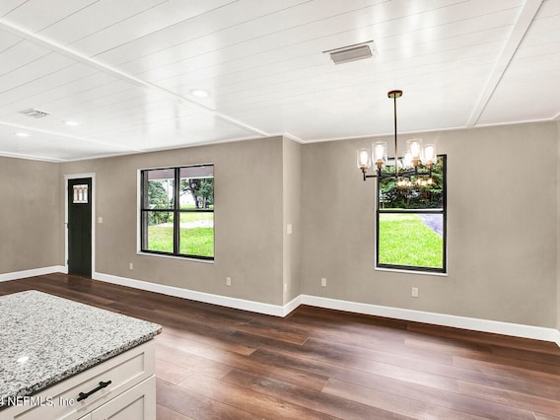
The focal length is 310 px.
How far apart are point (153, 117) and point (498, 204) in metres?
4.06

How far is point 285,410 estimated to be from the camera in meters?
2.24

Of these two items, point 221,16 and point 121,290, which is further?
point 121,290

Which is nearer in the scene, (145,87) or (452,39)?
(452,39)

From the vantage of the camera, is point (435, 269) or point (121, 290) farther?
point (121, 290)

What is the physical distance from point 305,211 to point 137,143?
2.82 metres

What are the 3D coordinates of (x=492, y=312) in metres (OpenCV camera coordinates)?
(2.50, 1.20, 3.57)

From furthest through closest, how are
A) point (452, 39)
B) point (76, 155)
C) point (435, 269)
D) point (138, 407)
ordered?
point (76, 155), point (435, 269), point (452, 39), point (138, 407)

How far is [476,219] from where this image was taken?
364 cm

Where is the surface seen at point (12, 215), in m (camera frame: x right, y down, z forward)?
(-5.24, 0.11, 6.08)

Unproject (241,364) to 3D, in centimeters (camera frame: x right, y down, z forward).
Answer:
(-37, 146, 291)

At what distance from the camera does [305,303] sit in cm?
461

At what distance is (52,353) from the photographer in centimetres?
123

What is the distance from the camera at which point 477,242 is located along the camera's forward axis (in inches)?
143

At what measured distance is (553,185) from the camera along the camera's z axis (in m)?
3.32

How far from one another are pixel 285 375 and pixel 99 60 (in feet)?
9.29

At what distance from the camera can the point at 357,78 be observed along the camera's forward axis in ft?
7.56

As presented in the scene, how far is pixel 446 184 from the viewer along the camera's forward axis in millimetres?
3803

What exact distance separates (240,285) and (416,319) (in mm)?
2428

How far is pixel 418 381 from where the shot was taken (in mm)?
2602

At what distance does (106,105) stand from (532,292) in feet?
16.2

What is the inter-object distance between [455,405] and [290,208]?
2.79m

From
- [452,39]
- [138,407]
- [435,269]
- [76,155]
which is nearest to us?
[138,407]
